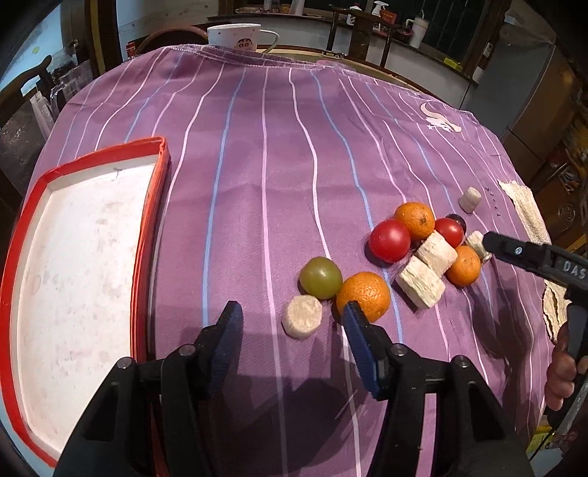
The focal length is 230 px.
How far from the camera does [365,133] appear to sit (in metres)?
0.24

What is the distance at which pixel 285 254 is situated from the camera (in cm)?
15.8

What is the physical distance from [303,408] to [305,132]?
253 mm

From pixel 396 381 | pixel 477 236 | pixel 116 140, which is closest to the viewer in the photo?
pixel 396 381

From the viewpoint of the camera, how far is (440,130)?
0.30 meters

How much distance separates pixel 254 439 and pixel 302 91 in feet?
1.32

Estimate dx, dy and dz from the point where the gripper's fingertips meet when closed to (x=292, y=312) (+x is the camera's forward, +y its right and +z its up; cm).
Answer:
(-0.7, 0.0, -0.2)

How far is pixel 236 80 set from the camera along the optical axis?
299 mm

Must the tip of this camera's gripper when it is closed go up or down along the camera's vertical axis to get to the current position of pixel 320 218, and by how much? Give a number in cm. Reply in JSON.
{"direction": "up", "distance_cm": 5.7}

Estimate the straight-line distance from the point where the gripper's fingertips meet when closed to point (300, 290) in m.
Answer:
0.02

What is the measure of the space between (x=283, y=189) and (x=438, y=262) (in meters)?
0.14

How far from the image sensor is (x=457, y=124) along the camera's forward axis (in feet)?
1.15

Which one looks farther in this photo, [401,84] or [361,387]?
[401,84]

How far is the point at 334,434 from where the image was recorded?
0.336 feet

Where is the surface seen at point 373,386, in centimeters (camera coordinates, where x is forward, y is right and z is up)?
(6.5, 2.9, -5.0)

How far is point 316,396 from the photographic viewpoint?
0.378 feet

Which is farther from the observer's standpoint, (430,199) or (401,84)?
(401,84)

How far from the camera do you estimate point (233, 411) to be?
104 millimetres

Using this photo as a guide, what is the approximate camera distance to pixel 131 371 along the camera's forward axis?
0.193 ft

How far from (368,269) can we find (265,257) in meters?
0.08

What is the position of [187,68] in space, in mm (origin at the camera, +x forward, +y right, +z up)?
(264, -180, 305)

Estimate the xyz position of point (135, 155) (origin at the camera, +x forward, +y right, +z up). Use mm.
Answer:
(170, -157, 90)

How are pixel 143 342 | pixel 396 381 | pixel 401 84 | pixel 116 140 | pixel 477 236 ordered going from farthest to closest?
pixel 401 84 → pixel 116 140 → pixel 477 236 → pixel 143 342 → pixel 396 381

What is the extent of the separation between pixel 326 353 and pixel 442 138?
37.2 cm

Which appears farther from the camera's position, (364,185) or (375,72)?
(375,72)

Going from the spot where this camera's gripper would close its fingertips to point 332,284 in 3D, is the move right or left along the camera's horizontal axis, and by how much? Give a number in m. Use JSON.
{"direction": "right", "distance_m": 0.024}

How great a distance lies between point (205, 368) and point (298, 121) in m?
0.26
